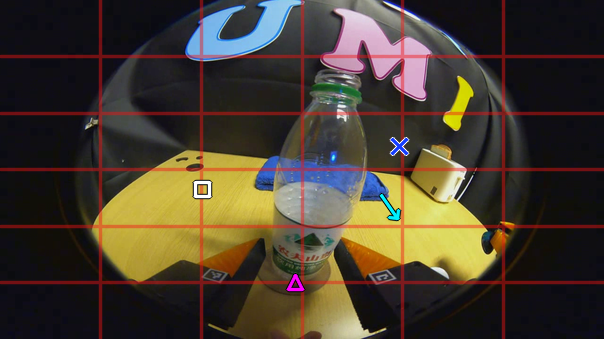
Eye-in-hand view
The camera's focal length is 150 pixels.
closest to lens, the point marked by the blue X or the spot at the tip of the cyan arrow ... The spot at the tip of the cyan arrow.
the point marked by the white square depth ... 28.3 centimeters.
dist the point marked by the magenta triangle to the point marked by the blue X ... 53.3 centimeters.
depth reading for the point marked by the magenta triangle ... 13.7 centimeters.
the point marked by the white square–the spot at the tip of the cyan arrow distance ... 44.6 centimeters.
